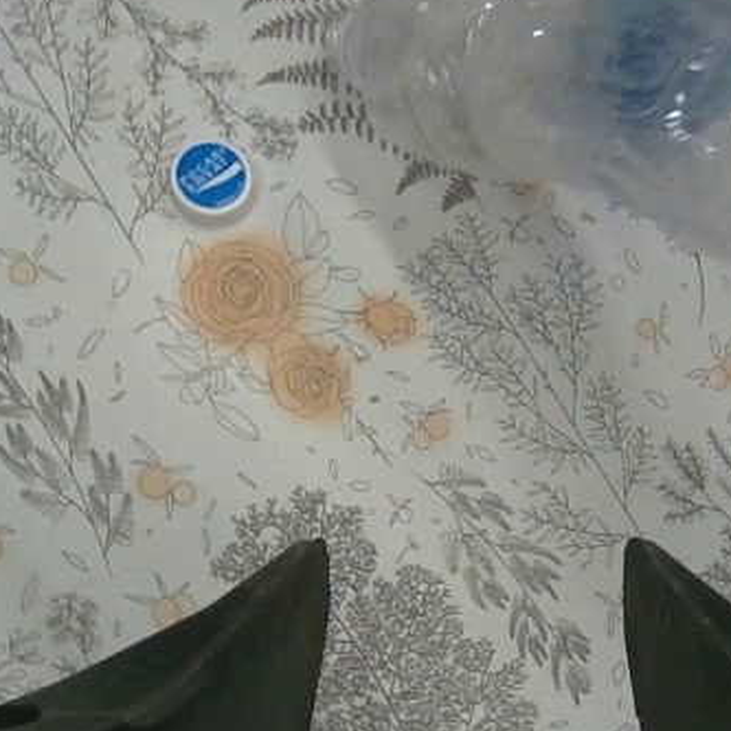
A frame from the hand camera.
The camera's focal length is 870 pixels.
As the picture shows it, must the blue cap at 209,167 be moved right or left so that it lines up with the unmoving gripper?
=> right
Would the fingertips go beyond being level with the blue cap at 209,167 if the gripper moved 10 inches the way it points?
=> yes
